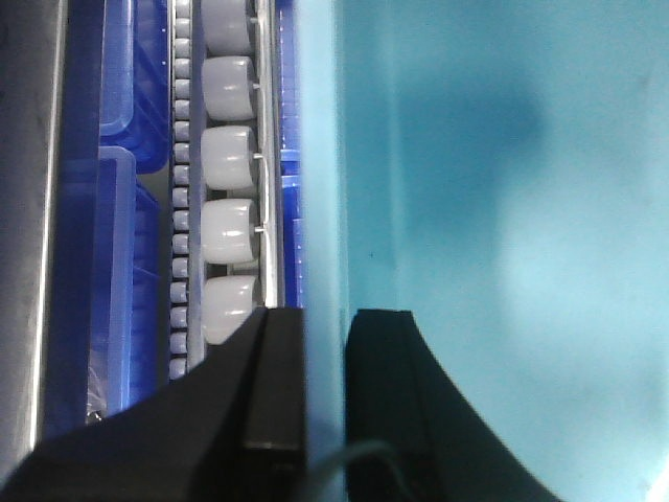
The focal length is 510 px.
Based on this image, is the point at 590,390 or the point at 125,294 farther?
the point at 125,294

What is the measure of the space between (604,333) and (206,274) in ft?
0.587

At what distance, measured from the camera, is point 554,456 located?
0.637 feet

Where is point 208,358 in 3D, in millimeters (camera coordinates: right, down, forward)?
(-20, 24, 93)

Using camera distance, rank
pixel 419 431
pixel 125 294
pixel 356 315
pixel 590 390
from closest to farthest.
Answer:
pixel 419 431
pixel 356 315
pixel 590 390
pixel 125 294

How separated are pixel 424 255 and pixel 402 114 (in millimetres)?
59

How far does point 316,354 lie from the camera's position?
0.296 ft

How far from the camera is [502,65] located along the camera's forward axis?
0.649 ft

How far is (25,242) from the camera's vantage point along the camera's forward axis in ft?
0.705

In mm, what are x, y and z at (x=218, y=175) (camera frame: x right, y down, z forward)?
(-51, -25, 253)

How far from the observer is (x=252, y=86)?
0.868ft

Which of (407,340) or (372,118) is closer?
(407,340)

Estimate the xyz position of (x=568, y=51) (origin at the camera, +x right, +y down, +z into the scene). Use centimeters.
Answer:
(9.2, -6.5, 19.4)

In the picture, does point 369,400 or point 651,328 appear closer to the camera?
point 369,400

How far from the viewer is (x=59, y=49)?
0.237 meters

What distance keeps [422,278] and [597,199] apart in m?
0.071

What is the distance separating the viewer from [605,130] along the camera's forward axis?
0.193 metres

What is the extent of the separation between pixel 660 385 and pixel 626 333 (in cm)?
2.5

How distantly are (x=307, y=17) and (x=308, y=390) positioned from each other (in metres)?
0.067

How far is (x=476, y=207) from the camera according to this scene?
20.1 cm

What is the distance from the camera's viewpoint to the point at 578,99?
19.2cm

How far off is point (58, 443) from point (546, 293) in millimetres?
173

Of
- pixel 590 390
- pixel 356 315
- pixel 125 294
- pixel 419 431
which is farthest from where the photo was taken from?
pixel 125 294
